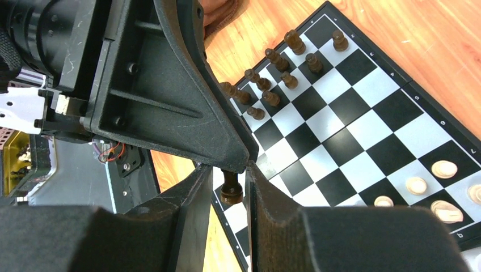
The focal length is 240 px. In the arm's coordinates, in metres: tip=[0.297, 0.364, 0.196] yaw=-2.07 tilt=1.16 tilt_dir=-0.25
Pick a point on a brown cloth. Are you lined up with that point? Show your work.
Brown cloth: at (226, 11)
Spot straight below the gripper: (300, 177)
Gap right in the picture ≈ -0.104 m
Gap up in the picture ≈ 0.263 m
Picture right, in the arm's axes = (cos(yaw), sin(yaw)) = (cos(-2.07), sin(-2.07)) = (-0.479, -0.878)
Picture up, in the arm's axes = (-sin(yaw), cos(yaw)) = (0.878, -0.479)
Move = gap right × picture right + gap up × picture up = -0.104 × (-0.479, -0.878) + 0.263 × (0.878, -0.479) = (0.281, -0.035) m
New position = tip + move = (0.297, 0.364) + (0.281, -0.035) = (0.578, 0.329) m
Length of the move = √(0.281² + (-0.035)²) = 0.283 m
Lined up (within 0.02 m)? 0.283 ≥ 0.02, so no
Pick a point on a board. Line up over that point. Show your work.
Board: at (356, 133)
Spot straight below the gripper: (300, 177)
Gap right in the picture ≈ 0.063 m
Gap up in the picture ≈ 0.045 m
Picture right, in the arm's axes = (cos(yaw), sin(yaw)) = (cos(-2.07), sin(-2.07)) = (-0.479, -0.878)
Picture up, in the arm's axes = (-sin(yaw), cos(yaw)) = (0.878, -0.479)
Move = gap right × picture right + gap up × picture up = 0.063 × (-0.479, -0.878) + 0.045 × (0.878, -0.479) = (0.009, -0.077) m
New position = tip + move = (0.297, 0.364) + (0.009, -0.077) = (0.306, 0.287) m
Length of the move = √(0.009² + (-0.077)²) = 0.078 m
Lined up to begin with (within 0.02 m)? 0.078 ≥ 0.02, so no
